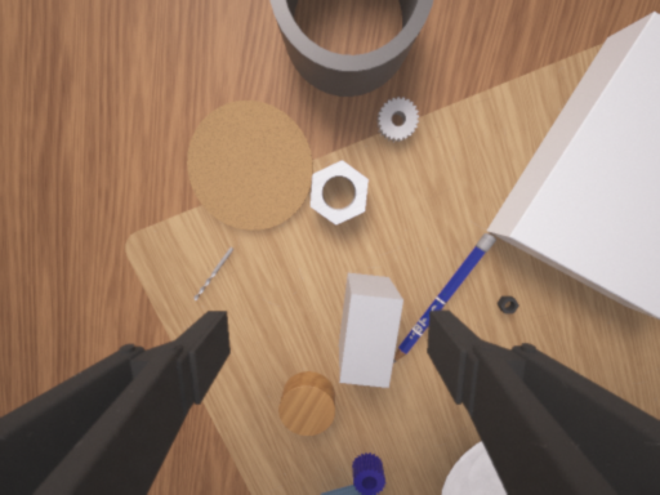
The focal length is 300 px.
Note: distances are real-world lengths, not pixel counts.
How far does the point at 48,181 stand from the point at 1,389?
197 millimetres

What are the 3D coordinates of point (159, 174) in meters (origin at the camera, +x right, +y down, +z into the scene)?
(-0.131, -0.056, 0.230)

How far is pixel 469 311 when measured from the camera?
0.810 feet

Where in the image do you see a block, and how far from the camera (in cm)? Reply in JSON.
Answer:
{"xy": [369, 330], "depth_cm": 19.6}

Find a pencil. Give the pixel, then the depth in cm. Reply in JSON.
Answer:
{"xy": [446, 293], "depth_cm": 23.5}

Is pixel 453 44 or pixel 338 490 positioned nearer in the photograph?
pixel 453 44

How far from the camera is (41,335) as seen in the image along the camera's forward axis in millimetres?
256

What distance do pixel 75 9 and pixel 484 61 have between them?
0.290m

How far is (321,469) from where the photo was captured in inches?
10.94

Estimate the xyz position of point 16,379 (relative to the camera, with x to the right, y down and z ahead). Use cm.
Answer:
(-27.8, 11.7, 26.5)

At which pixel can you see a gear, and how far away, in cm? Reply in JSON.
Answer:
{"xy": [404, 112], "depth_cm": 21.0}

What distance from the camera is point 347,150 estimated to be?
0.736ft

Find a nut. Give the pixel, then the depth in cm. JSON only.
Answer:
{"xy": [359, 186], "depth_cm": 20.9}

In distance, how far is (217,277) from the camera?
0.244 metres

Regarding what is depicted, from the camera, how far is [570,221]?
200 mm

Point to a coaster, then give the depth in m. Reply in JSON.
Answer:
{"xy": [250, 165], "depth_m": 0.223}

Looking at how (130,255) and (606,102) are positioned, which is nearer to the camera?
(606,102)

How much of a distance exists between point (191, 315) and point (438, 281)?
0.207 meters

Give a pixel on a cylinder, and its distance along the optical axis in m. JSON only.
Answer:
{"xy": [307, 404], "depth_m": 0.242}

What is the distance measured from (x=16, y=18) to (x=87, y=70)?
0.185 ft

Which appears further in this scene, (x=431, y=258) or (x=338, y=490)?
(x=338, y=490)

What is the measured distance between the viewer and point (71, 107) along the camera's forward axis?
22.1 centimetres

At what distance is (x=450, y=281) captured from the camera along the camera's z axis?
0.236 meters
